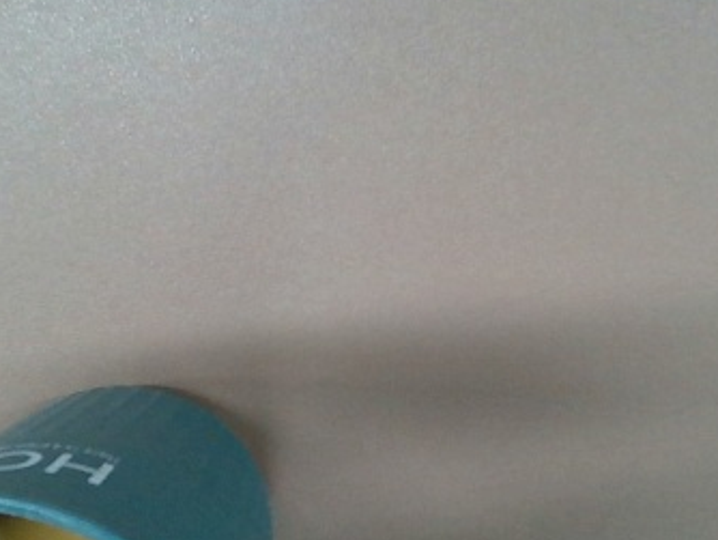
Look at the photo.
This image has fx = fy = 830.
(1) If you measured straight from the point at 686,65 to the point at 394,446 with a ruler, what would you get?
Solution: 12.3 centimeters
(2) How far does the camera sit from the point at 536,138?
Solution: 21.9 centimeters
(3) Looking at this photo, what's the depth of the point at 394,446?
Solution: 22.5 centimeters
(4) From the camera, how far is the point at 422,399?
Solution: 22.4 centimeters
